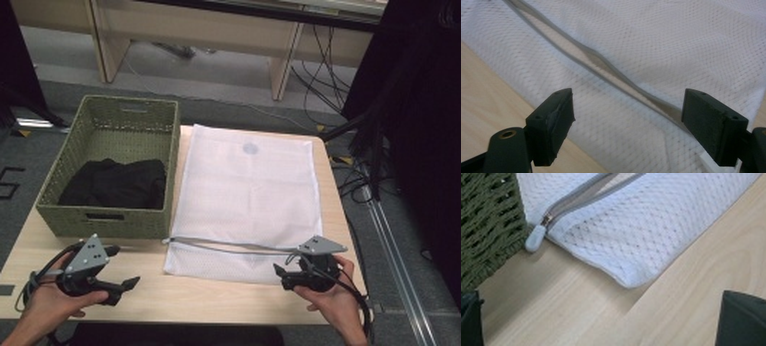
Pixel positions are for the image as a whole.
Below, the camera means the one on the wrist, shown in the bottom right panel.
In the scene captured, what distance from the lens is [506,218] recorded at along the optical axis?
0.200 m

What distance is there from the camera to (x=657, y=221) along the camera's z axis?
250 millimetres

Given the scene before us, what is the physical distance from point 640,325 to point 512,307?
3.13 inches

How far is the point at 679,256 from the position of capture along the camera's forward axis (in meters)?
0.234

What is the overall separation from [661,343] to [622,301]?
0.036m

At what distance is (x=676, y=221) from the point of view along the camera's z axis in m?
0.252

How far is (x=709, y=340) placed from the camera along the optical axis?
195mm

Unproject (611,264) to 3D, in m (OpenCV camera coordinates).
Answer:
(-0.002, 0.003, 0.219)

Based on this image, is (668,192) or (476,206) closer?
(476,206)

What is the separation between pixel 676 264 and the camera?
23.0cm

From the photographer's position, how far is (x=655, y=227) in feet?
0.804

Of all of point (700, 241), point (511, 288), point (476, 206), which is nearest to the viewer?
point (476, 206)

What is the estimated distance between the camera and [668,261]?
0.752ft

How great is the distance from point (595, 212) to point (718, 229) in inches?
3.65

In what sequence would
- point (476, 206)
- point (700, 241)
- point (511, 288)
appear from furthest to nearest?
point (700, 241), point (511, 288), point (476, 206)

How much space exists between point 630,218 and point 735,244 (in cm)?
7.8

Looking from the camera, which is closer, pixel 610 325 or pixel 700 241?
pixel 610 325

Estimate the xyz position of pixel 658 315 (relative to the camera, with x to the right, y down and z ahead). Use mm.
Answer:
(27, 34, 203)

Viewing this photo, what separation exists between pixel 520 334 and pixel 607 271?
0.070 m

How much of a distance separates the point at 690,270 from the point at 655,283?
28 mm

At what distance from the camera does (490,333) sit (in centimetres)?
18.4

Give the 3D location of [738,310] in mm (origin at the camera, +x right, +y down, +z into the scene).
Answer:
(33, 14, 90)

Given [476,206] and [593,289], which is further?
[593,289]
